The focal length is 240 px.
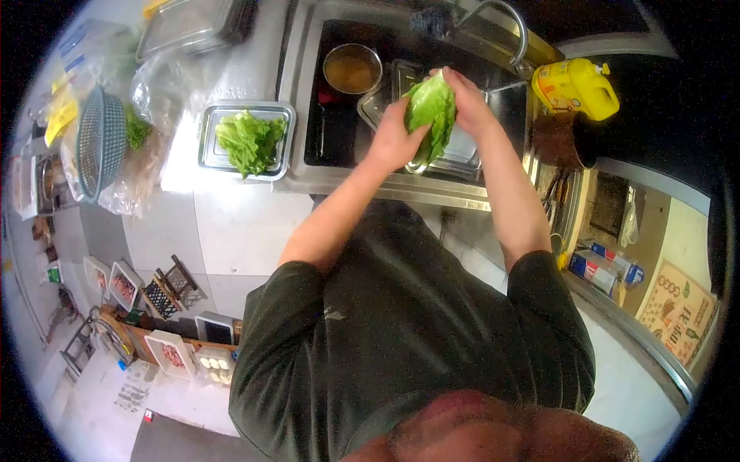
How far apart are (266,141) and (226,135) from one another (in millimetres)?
107

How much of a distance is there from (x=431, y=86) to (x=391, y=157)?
0.492 ft

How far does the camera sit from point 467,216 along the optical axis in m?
1.243

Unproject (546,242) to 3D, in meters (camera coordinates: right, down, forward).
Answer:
(0.300, 0.005, 0.302)

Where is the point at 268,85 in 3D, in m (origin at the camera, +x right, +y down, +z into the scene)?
(-0.224, -0.371, 0.452)

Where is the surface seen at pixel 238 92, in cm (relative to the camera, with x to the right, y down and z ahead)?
(-30.1, -35.9, 43.9)

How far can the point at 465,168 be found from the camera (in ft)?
2.481

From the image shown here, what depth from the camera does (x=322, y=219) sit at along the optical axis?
1.176ft

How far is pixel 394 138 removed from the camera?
35.2 cm

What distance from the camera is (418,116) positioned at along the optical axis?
348mm

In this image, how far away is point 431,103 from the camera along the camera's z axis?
0.333 m

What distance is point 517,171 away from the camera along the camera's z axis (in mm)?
313

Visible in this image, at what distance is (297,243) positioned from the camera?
0.352 meters

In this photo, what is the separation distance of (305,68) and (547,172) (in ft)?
2.671

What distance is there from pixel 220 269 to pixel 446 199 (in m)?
1.437

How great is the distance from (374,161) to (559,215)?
78.5 centimetres

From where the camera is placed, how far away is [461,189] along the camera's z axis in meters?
0.632
